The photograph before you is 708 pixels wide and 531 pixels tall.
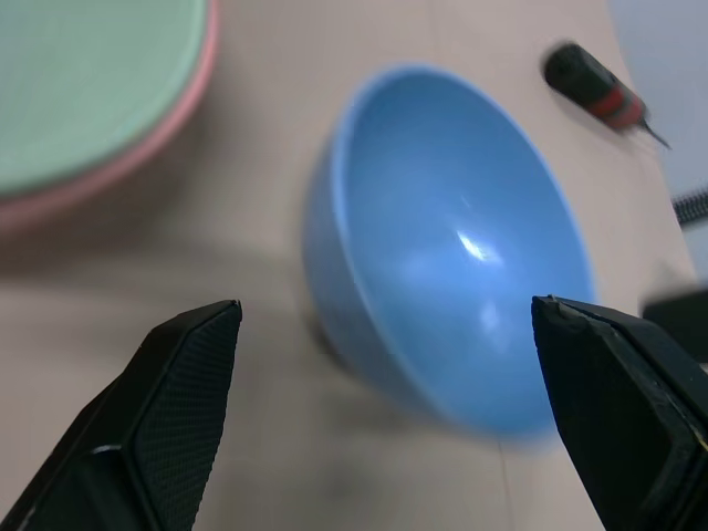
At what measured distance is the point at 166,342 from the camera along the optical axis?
0.073m

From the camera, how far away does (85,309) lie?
13.6 centimetres

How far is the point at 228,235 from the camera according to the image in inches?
6.75

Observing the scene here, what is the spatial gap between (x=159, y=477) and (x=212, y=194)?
0.415ft

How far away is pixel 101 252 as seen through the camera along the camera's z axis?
141mm

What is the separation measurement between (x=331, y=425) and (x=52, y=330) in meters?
0.104

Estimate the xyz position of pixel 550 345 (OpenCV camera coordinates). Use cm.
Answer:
(4.2, 1.7, 9.0)

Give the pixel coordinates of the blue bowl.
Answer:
[454,300]

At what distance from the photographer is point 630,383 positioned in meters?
0.064

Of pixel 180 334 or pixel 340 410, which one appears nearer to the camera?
pixel 180 334

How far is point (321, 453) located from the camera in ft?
0.553

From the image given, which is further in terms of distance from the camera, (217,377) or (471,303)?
(471,303)

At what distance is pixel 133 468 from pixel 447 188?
0.198 metres

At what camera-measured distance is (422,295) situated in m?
0.207

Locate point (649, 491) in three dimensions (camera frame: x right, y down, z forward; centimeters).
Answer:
(4.2, 3.2, 6.1)

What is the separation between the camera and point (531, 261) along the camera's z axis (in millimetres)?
231

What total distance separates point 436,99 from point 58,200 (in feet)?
0.504

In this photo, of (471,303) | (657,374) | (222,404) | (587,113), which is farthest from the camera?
(587,113)
